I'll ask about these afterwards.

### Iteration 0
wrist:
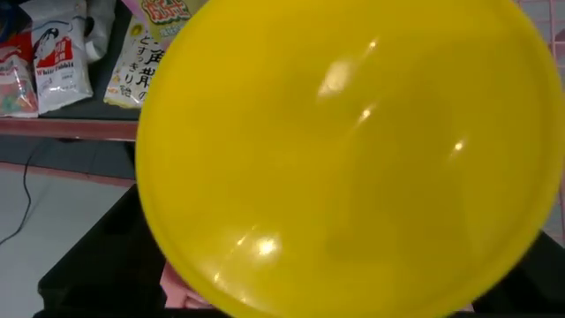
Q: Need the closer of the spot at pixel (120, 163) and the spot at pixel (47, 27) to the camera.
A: the spot at pixel (47, 27)
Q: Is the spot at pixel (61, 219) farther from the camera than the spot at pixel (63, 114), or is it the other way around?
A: the spot at pixel (61, 219)

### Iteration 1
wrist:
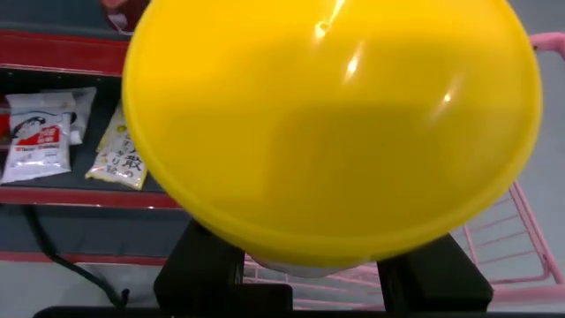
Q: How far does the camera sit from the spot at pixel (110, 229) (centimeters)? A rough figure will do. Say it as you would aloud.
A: one hundred two centimetres
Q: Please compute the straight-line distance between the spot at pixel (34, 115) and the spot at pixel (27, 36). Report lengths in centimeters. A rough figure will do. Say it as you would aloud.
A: forty-nine centimetres
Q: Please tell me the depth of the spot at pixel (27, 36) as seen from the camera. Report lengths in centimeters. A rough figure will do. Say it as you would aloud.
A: thirty-two centimetres

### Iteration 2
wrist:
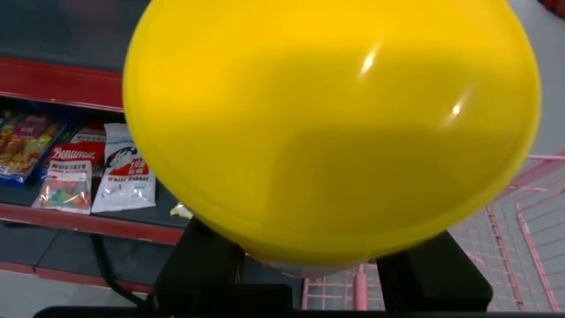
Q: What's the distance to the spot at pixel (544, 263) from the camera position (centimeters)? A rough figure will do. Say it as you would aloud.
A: sixty centimetres
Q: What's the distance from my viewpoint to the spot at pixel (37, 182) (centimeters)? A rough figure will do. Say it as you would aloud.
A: sixty-seven centimetres
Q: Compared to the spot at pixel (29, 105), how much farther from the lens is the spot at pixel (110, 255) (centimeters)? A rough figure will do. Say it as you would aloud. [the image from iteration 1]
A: twenty-nine centimetres

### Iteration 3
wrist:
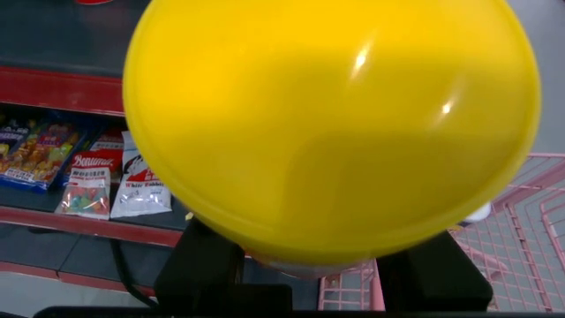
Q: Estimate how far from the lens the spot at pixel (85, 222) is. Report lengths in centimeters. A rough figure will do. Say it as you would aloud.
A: sixty-six centimetres
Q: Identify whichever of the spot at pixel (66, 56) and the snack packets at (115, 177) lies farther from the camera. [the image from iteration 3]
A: the snack packets at (115, 177)
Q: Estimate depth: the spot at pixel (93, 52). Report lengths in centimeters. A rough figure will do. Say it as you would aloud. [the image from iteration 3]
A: thirty-three centimetres
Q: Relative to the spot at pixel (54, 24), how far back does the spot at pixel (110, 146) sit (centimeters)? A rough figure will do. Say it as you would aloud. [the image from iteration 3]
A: thirty-eight centimetres
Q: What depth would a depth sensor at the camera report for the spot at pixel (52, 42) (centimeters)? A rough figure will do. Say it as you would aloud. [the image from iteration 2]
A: thirty-one centimetres
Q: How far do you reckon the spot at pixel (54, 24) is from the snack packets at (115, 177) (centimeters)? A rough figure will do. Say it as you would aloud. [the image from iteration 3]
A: forty centimetres
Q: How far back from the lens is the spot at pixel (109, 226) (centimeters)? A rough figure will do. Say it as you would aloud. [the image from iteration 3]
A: sixty-six centimetres
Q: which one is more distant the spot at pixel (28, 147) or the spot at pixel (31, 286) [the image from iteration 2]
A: the spot at pixel (31, 286)
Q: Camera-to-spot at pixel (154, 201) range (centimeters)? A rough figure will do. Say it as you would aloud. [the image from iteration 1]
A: sixty-nine centimetres
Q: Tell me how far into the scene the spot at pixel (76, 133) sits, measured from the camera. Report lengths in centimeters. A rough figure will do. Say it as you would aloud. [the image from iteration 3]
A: seventy-seven centimetres
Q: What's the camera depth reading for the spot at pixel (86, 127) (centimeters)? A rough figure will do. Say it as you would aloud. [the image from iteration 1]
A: seventy-five centimetres
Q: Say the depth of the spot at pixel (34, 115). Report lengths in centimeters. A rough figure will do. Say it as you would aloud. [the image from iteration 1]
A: seventy centimetres
